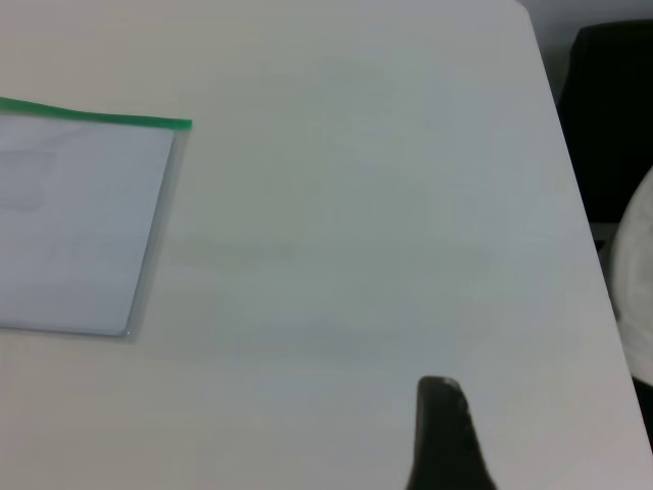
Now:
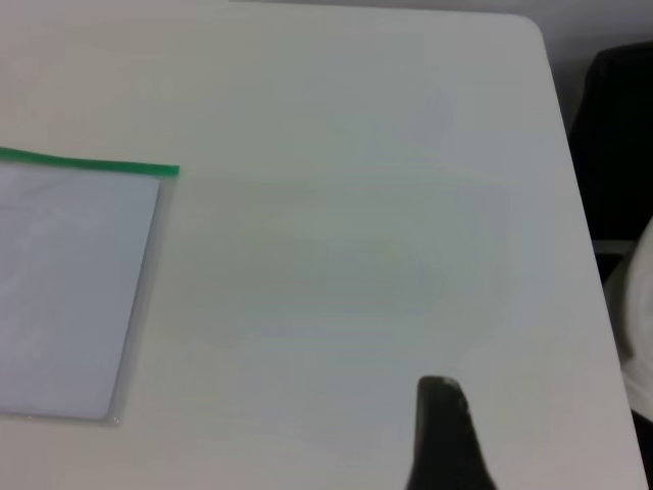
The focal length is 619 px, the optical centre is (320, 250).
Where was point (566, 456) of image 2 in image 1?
[558, 376]
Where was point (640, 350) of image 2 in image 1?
[626, 314]
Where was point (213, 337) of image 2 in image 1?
[223, 267]
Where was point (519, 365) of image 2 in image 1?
[512, 296]
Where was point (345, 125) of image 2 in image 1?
[346, 89]
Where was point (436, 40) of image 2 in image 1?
[430, 19]
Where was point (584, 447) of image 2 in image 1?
[574, 368]
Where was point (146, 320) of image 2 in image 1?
[159, 251]
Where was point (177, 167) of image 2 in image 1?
[189, 121]
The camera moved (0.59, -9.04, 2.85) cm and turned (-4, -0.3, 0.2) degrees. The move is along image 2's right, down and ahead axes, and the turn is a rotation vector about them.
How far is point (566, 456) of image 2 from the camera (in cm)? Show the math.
Match in image 1: (558, 376)
Lens distortion: small
Corrected for the turn = (558, 376) rotated by (4, 0.3, -0.2) degrees = (559, 331)
Shift in y = 331 - 456 = -125 px
Pixels from centre = 331 - 250 = 81 px
Depth = (focal length · move down - pixels from centre · move ahead) / shift = (619 · (-9.04) - 81 · 2.85) / (-125) = (-5595.76 - 230.85) / (-125) = -5826.61 / (-125) = 46.6 cm
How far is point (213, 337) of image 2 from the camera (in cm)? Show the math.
Match in image 1: (223, 267)
Lens distortion: small
Corrected for the turn = (223, 267) rotated by (4, 0.3, -0.2) degrees = (226, 224)
Shift in y = 224 - 337 = -113 px
Pixels from centre = 224 - 250 = -26 px
Depth = (focal length · move down - pixels from centre · move ahead) / shift = (619 · (-9.04) - (-26) · 2.85) / (-113) = (-5595.76 - (-74.1)) / (-113) = -5521.66 / (-113) = 48.9 cm
